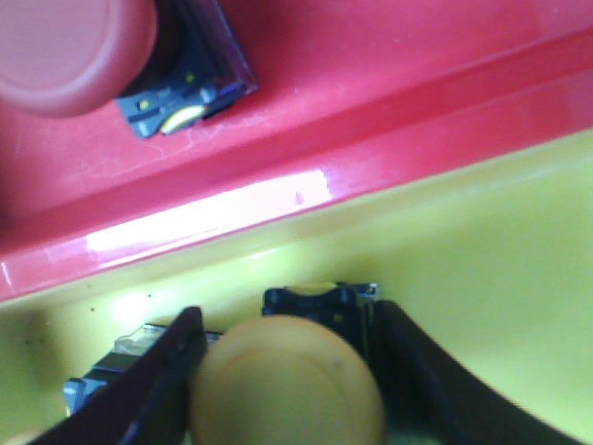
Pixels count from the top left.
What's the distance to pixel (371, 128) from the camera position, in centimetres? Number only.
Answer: 13.2
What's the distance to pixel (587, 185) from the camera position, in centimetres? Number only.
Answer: 15.1
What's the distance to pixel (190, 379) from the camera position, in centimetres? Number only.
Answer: 8.3
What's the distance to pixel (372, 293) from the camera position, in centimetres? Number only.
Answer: 16.1
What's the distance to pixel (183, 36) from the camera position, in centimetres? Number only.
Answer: 11.9
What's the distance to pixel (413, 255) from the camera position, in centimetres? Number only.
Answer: 16.2
